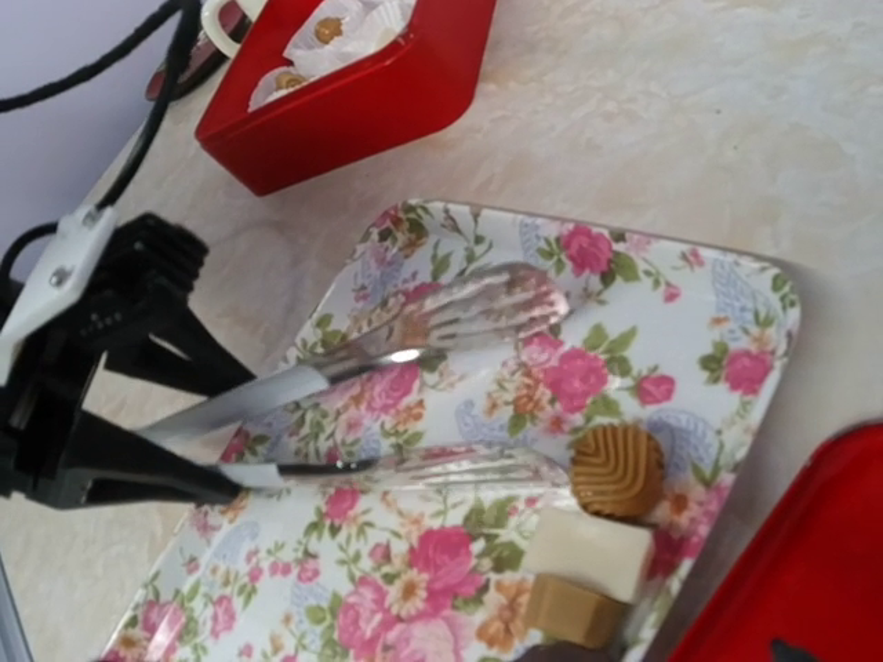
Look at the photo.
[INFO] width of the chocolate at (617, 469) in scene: 2.9 centimeters
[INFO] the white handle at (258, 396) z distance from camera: 29.5 centimeters
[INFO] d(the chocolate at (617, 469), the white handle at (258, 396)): 15.8 centimeters
